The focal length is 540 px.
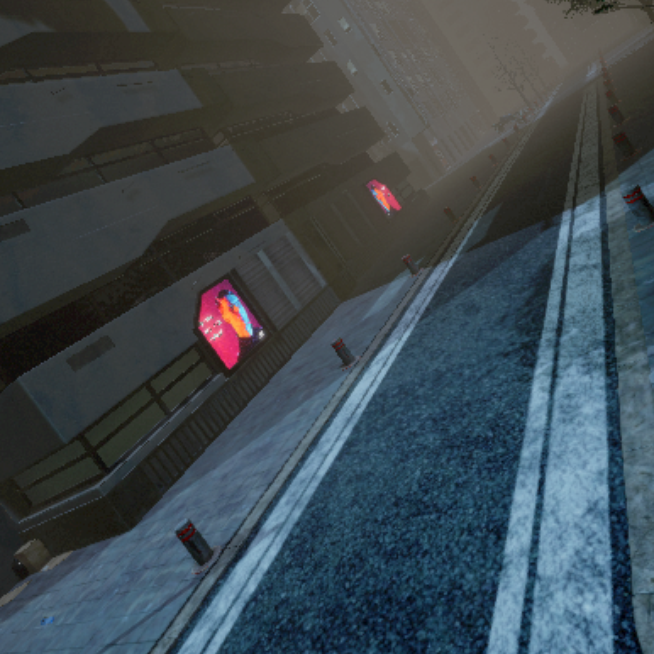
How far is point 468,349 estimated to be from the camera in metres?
7.93

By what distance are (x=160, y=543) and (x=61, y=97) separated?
10949mm

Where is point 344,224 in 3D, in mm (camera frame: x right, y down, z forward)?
(636, -4258, 21986)

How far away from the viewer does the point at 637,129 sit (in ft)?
45.1

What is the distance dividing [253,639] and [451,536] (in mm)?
2009

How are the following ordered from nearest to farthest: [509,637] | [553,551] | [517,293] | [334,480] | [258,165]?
[509,637] → [553,551] → [334,480] → [517,293] → [258,165]

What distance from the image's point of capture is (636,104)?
1723 cm

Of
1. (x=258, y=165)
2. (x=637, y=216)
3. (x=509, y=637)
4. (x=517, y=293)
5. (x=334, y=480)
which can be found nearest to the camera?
(x=509, y=637)

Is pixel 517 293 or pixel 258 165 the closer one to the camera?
pixel 517 293

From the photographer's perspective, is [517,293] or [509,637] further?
[517,293]

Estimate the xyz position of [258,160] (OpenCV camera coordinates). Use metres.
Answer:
(-2.45, -5.87, 18.35)

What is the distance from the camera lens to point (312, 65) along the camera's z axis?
26532mm

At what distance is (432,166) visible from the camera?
150 ft

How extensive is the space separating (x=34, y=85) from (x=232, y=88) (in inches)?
357

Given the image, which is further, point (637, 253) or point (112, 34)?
point (112, 34)

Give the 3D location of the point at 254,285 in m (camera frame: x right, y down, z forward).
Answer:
(-2.14, -1.25, 15.46)

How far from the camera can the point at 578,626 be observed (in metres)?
3.32

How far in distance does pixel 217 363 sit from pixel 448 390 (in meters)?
7.41

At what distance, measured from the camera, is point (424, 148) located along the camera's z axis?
46.2 m

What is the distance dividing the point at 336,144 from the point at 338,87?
203 inches

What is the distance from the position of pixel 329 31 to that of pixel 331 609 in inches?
1846

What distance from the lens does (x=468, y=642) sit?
3.64 metres

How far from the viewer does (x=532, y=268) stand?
9381 mm
